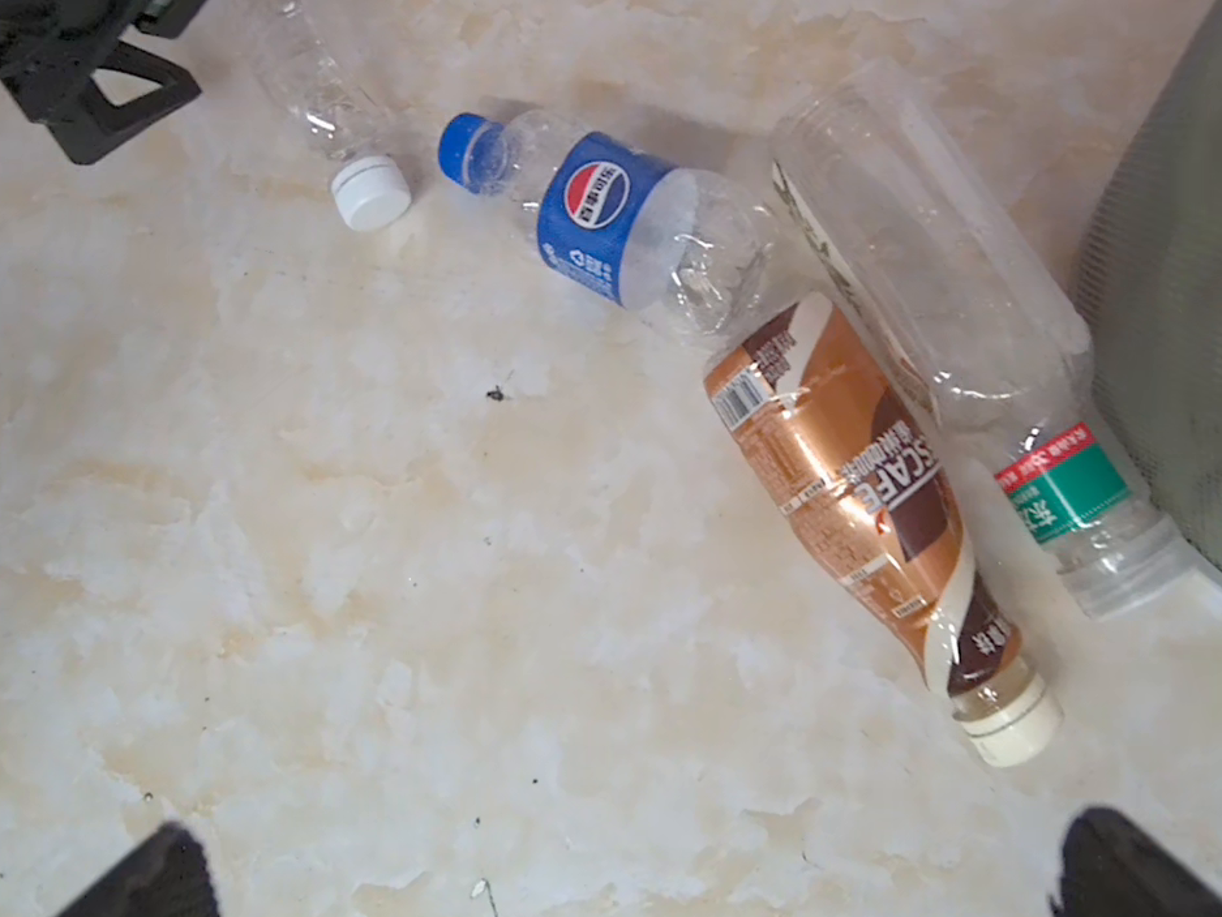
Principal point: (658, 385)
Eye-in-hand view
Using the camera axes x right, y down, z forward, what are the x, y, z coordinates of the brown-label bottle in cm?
(6.5, 2.0, 30.1)
